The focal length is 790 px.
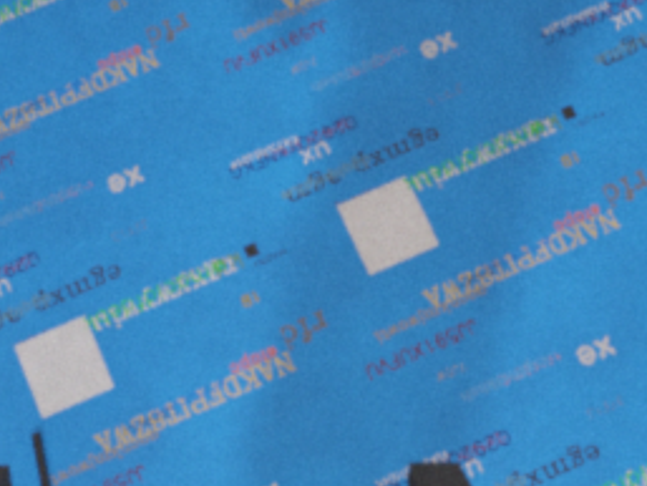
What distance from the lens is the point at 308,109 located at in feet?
1.403

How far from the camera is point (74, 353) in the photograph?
38.4 centimetres

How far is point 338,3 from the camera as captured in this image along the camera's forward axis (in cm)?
44.6

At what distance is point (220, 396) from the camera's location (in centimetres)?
38.0

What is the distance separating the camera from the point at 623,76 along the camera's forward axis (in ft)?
1.438
